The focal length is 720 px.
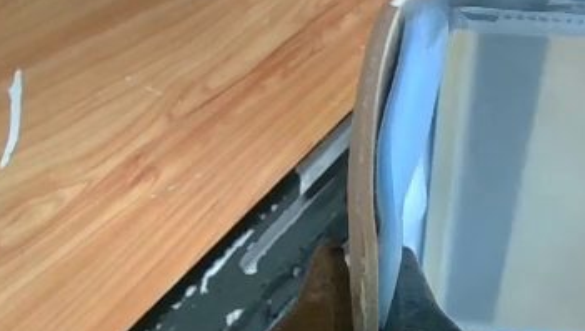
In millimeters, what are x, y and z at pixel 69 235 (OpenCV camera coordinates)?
(-84, 27, 285)

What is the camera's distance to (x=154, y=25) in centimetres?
30.1

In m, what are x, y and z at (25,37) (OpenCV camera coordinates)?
(-0.089, -0.043, 0.255)

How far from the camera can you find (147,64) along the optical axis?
0.303m

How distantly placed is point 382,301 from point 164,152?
22.8 cm

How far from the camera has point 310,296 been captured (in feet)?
0.365

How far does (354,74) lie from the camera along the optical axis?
441mm

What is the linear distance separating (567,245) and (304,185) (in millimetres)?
269

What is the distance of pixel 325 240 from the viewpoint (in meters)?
0.448

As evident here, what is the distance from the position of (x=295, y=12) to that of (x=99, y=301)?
17.5cm

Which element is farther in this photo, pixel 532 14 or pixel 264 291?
pixel 264 291

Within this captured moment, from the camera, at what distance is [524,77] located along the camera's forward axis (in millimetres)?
135

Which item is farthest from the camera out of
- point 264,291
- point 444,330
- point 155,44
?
point 264,291

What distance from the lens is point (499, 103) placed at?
0.139 metres

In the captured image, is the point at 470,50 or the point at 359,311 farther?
the point at 470,50

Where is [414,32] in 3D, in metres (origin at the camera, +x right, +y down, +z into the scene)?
(0.020, -0.021, 0.115)

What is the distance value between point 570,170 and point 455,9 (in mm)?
46

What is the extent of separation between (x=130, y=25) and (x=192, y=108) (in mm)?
51

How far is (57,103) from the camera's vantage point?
0.888ft

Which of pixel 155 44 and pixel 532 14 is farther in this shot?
pixel 155 44

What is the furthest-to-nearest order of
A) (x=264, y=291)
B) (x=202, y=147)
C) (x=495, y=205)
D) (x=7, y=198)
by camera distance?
(x=264, y=291), (x=202, y=147), (x=7, y=198), (x=495, y=205)

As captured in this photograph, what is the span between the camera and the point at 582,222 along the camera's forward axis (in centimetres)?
15.3

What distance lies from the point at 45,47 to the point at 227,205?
0.130m
